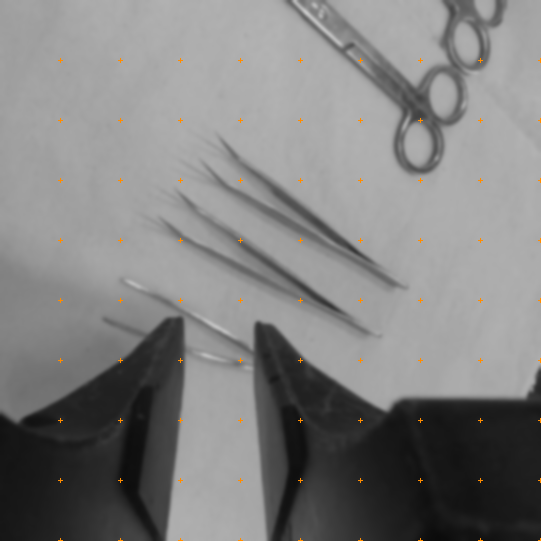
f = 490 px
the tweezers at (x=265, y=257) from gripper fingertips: 0.052 m
